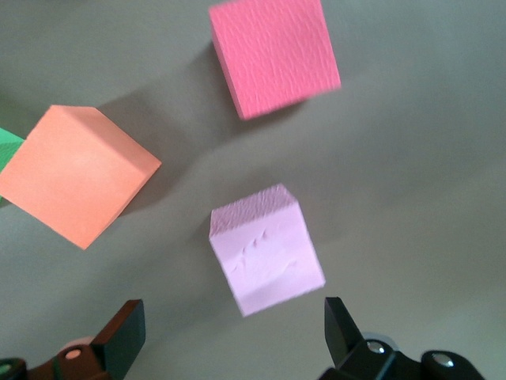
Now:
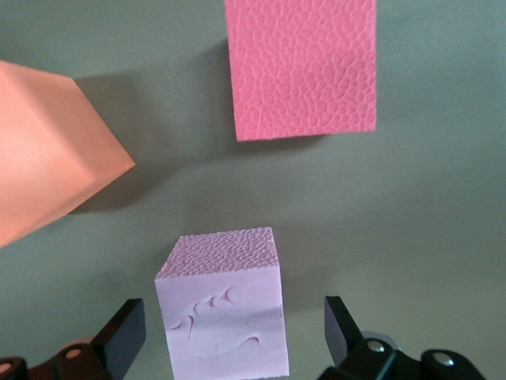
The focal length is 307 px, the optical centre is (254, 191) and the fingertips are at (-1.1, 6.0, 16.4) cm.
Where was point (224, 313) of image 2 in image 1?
[266, 250]
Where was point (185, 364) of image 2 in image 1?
[247, 297]
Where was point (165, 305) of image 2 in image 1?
[222, 256]
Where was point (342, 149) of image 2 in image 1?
[320, 107]
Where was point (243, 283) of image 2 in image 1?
[275, 223]
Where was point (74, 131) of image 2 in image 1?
[118, 145]
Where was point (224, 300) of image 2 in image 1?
[264, 240]
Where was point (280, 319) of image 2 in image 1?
[308, 243]
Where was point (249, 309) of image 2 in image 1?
[284, 242]
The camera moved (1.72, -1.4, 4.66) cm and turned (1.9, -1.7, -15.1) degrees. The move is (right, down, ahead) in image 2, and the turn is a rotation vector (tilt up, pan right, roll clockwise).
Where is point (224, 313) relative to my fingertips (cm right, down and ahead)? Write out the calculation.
Match in image 1: (266, 250)
Lens distortion: small
With the camera's turn undone = (266, 250) rotated by (-1.9, 1.7, 15.1) degrees = (258, 263)
Parallax in y = 263 - 313 = -50 px
Pixels from centre = 263 - 191 = 72 px
Depth = (focal length * move down - pixels from centre * move ahead) / parallax = (307 * (-1.4) - 72 * 4.66) / (-50) = (-429.8 - 335.52) / (-50) = -765.32 / (-50) = 15.3 cm
Right of the camera = (x - centre x) * depth / focal length = (224 - 254) * 15.3 / 307 = -1.5 cm
Down from the camera = (y - centre y) * depth / focal length = (313 - 191) * 15.3 / 307 = 6.1 cm
From the fingertips = (right, down, depth) - fingertips = (-1.5, 6.1, 15.3) - (-1.1, 6.0, 16.4) = (-0.4, 0.1, -1.1) cm
Between the fingers? yes
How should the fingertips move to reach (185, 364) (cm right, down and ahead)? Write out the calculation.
Match in image 1: (247, 297)
Lens distortion: small
With the camera's turn undone = (247, 297) rotated by (-1.9, 1.7, 15.1) degrees = (227, 304)
Parallax in y = 304 - 364 = -60 px
Pixels from centre = 304 - 191 = 113 px
Depth = (focal length * move down - pixels from centre * move ahead) / parallax = (307 * (-1.4) - 113 * 4.66) / (-60) = (-429.8 - 526.58) / (-60) = -956.38 / (-60) = 15.9 cm
Right of the camera = (x - centre x) * depth / focal length = (185 - 254) * 15.9 / 307 = -3.6 cm
Down from the camera = (y - centre y) * depth / focal length = (364 - 191) * 15.9 / 307 = 9.0 cm
From the fingertips = (right, down, depth) - fingertips = (-3.6, 9.0, 15.9) - (-1.1, 6.0, 16.4) = (-2.5, 3.0, -0.5) cm
Between the fingers? no
